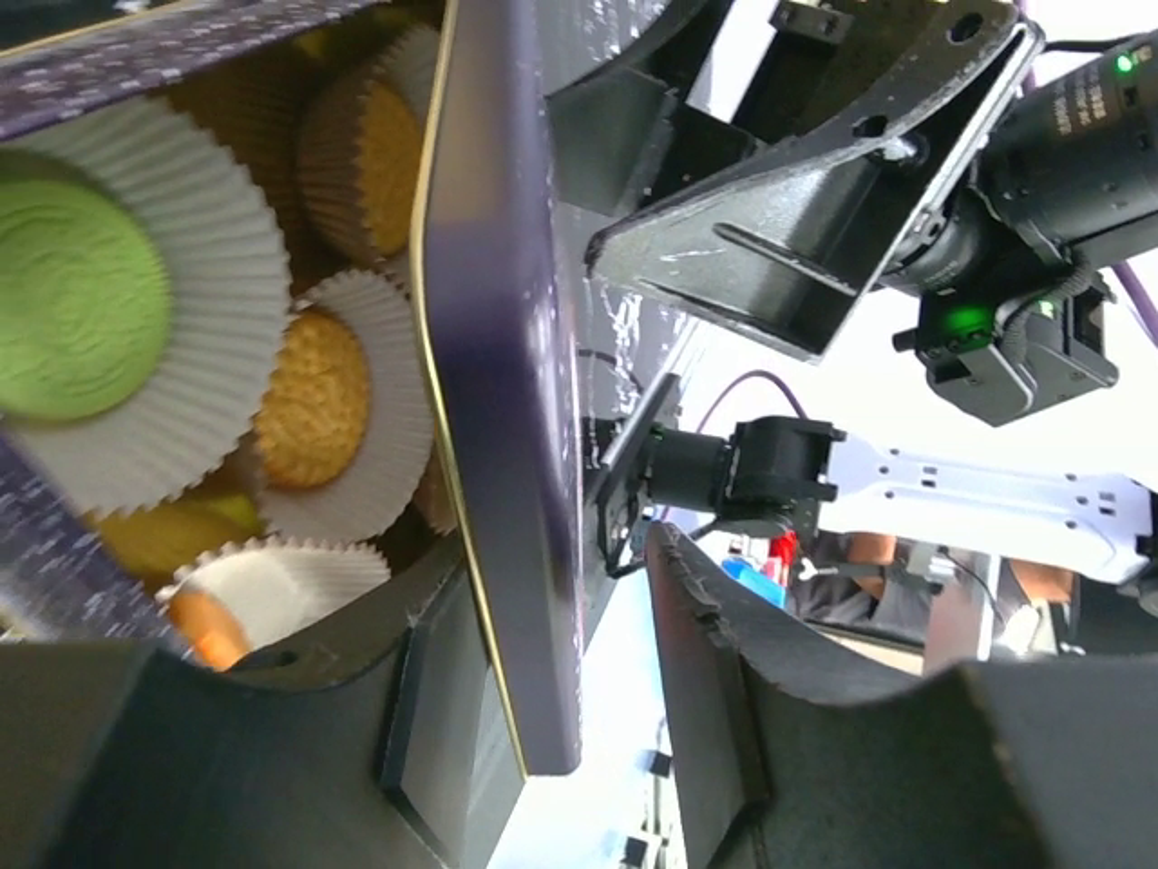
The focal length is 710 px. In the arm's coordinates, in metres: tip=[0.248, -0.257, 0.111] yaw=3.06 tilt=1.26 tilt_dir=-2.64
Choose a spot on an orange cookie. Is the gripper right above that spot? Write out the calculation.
Orange cookie: at (315, 408)
Where the gripper would land: (240, 472)
Error right in the picture ≈ 0.024 m
Error up in the picture ≈ 0.012 m
Picture right, in the arm's axes = (cos(yaw), sin(yaw)) = (cos(3.06), sin(3.06)) = (-0.997, 0.082)
Picture up, in the arm's axes = (-sin(yaw), cos(yaw)) = (-0.082, -0.997)
Move = error right × picture right + error up × picture up = 0.024 × (-0.997, 0.082) + 0.012 × (-0.082, -0.997) = (-0.025, -0.010) m
New position = tip + move = (0.248, -0.257) + (-0.025, -0.010) = (0.223, -0.267) m
Length of the move = √((-0.025)² + (-0.010)²) = 0.027 m
Lined up (within 0.02 m)? 0.027 ≥ 0.02, so no
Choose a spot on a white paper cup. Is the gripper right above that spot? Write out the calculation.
White paper cup: at (131, 457)
Where the gripper would land: (240, 472)
Error right in the picture ≈ -0.022 m
Error up in the picture ≈ 0.010 m
Picture right, in the arm's axes = (cos(yaw), sin(yaw)) = (cos(3.06), sin(3.06)) = (-0.997, 0.082)
Picture up, in the arm's axes = (-sin(yaw), cos(yaw)) = (-0.082, -0.997)
Move = error right × picture right + error up × picture up = -0.022 × (-0.997, 0.082) + 0.010 × (-0.082, -0.997) = (0.021, -0.012) m
New position = tip + move = (0.248, -0.257) + (0.021, -0.012) = (0.269, -0.269) m
Length of the move = √(0.021² + (-0.012)²) = 0.024 m
Lined up (within 0.02 m)? 0.024 ≥ 0.02, so no
